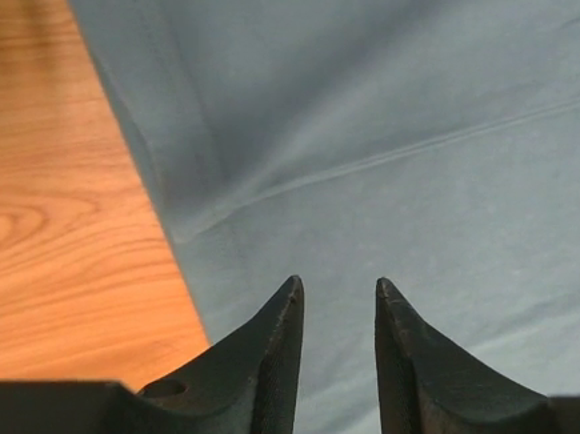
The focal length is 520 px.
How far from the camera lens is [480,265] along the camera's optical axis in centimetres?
22.4

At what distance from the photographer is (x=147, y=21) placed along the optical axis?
169 mm

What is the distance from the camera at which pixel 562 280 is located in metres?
0.233

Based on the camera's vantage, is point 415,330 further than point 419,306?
No

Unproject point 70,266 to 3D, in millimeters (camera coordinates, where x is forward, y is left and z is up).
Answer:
(205, 83, -19)

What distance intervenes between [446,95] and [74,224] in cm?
14.5

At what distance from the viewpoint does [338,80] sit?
0.599ft

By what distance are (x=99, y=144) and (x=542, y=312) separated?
0.207m

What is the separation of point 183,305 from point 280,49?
0.109m

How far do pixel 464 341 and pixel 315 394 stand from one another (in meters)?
0.076

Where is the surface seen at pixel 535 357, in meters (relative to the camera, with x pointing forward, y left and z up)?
(0.252, -0.125, -0.072)

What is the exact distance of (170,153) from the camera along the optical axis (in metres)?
0.188

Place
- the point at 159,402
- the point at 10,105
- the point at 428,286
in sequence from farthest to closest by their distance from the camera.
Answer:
the point at 428,286 > the point at 10,105 > the point at 159,402

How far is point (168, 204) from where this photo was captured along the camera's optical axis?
198 mm

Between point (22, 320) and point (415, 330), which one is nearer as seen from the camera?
point (415, 330)

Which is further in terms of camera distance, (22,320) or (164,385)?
(22,320)

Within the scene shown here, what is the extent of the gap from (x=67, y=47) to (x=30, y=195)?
0.054 m

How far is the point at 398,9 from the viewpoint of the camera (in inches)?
6.85

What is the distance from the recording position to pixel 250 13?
171mm

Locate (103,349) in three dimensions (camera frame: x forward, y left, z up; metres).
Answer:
(0.222, 0.077, -0.055)

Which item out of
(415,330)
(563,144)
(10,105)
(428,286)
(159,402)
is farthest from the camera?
(428,286)

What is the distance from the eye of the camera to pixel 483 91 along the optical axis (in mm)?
189

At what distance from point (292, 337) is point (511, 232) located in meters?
0.144
